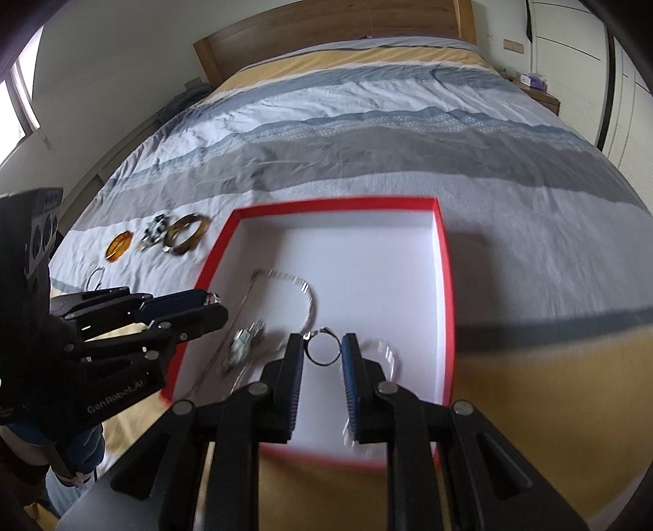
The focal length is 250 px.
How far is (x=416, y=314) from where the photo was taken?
18.1cm

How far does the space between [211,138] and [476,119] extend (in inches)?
24.84

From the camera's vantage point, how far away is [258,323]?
0.682ft

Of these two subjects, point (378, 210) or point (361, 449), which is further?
point (378, 210)

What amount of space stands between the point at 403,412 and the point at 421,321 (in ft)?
0.398

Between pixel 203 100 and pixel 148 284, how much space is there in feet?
4.559

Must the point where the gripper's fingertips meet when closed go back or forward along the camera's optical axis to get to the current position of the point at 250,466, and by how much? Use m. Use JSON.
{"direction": "back", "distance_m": 0.082}

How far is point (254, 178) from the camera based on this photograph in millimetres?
342

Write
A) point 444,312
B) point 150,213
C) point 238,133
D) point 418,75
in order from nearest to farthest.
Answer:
point 444,312
point 150,213
point 238,133
point 418,75

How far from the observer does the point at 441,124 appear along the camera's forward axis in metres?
0.338

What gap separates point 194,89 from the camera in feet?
4.322

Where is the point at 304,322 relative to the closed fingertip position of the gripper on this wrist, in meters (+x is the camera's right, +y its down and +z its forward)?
(-0.017, 0.002, 0.073)

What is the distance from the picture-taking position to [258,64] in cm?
100.1

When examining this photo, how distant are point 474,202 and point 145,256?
441 mm

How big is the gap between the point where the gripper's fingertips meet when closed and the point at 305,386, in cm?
6.4

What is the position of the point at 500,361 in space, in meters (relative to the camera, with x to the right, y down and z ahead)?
(0.129, 0.063, 0.141)

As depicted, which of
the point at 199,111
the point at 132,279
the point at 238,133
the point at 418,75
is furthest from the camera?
the point at 199,111

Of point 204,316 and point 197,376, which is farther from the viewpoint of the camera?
point 197,376

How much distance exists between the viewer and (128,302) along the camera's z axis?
13.4cm

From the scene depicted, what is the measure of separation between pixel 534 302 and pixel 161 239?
1.506 ft

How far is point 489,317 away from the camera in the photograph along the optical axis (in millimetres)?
161

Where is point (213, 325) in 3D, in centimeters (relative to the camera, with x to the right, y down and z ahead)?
(-7.2, 3.3, 15.1)

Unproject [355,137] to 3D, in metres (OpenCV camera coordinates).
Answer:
(0.051, -0.218, 0.353)

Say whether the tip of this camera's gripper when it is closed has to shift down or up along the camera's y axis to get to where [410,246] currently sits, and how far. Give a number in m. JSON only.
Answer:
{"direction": "up", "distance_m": 0.062}

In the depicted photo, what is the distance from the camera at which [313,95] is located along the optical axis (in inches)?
22.73

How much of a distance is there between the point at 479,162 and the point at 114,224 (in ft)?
2.373

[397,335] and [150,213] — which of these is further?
[150,213]
